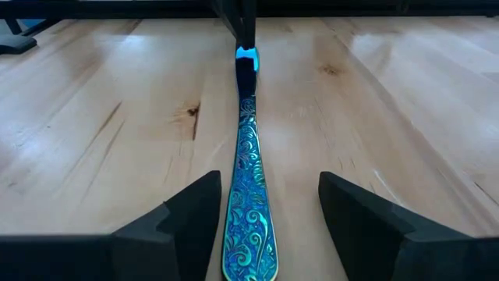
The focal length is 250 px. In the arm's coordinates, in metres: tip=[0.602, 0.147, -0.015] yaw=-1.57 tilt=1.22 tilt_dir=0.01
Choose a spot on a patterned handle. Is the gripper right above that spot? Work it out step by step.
Patterned handle: pixel (249, 204)
Going straight down, the gripper lands at: (272, 194)
Gap right in the picture ≈ -0.010 m
Gap up in the picture ≈ -0.010 m
Picture right, in the arm's axes = (cos(yaw), sin(yaw)) = (cos(-1.57), sin(-1.57)) = (0.001, -1.000)
Picture up, in the arm's axes = (-sin(yaw), cos(yaw)) = (1.000, 0.001)
Move = gap right × picture right + gap up × picture up = -0.010 × (0.001, -1.000) + (-0.010) × (1.000, 0.001) = (-0.010, 0.010) m
Target = tip + move = (0.602, 0.147) + (-0.010, 0.010) = (0.592, 0.157) m
Distance to move = √((-0.010)² + 0.010²) = 0.014 m
Lined up (within 0.02 m)? 0.014 < 0.02, so yes
